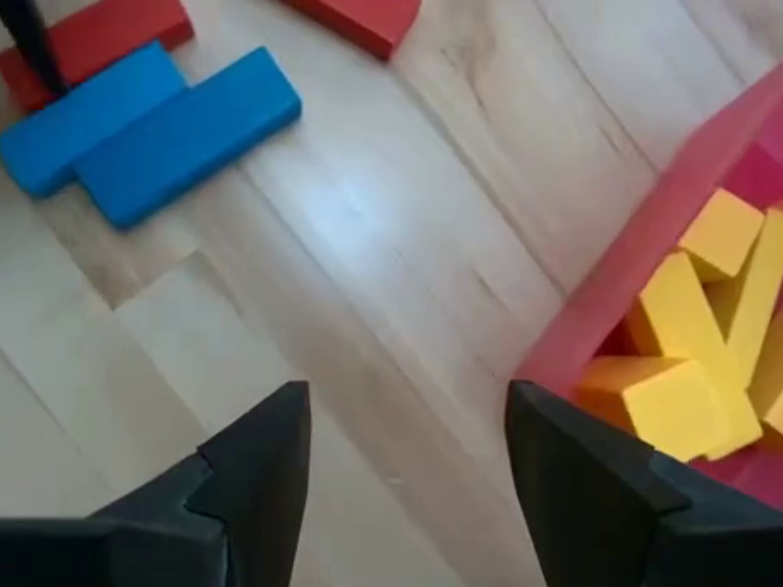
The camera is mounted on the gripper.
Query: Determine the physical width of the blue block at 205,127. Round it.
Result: 0.03 m.
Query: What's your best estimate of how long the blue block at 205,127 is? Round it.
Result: 0.09 m.
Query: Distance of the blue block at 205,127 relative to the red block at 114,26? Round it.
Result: 0.05 m.
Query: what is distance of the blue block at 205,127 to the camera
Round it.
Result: 0.22 m.
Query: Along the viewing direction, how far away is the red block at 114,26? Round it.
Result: 0.22 m.
